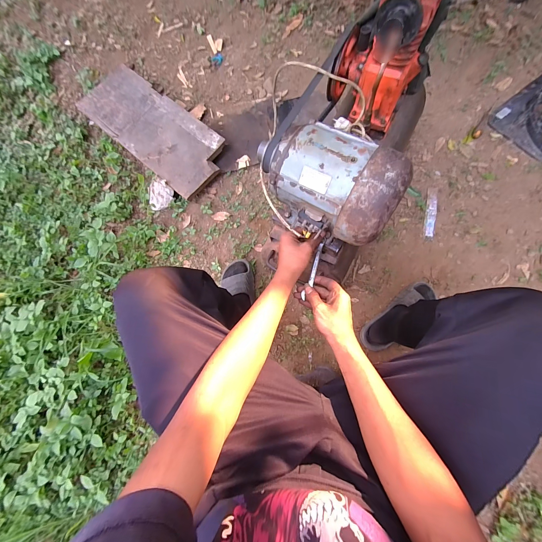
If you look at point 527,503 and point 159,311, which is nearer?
point 159,311

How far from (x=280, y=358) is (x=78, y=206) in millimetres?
951

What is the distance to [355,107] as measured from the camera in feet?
2.035

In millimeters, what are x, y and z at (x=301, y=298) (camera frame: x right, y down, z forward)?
(60, 55, 495)

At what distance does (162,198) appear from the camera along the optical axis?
0.945 meters

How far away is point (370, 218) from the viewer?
0.395 m

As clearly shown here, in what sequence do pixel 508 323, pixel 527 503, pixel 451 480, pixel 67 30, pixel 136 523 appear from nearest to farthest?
pixel 136 523 → pixel 451 480 → pixel 508 323 → pixel 527 503 → pixel 67 30

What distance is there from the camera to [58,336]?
2.571 feet

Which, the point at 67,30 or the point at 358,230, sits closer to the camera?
the point at 358,230

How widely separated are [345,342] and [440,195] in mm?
769

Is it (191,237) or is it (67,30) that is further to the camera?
(67,30)

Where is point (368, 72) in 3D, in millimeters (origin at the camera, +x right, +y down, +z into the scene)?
(214, -435, 542)

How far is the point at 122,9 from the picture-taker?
1106 mm

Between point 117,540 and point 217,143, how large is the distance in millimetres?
1016

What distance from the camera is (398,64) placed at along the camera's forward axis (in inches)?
19.97

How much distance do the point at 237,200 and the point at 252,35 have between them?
750 millimetres

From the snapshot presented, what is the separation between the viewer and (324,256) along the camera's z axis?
57.0 centimetres

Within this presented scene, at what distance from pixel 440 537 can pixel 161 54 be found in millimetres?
1614

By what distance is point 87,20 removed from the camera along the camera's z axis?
1.096m

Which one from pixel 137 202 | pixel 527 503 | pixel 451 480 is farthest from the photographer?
pixel 137 202

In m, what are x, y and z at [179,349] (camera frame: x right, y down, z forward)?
(-0.135, 0.116, 0.364)

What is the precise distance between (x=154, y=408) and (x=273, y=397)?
0.172 metres

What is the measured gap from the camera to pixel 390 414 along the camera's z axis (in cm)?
33.8
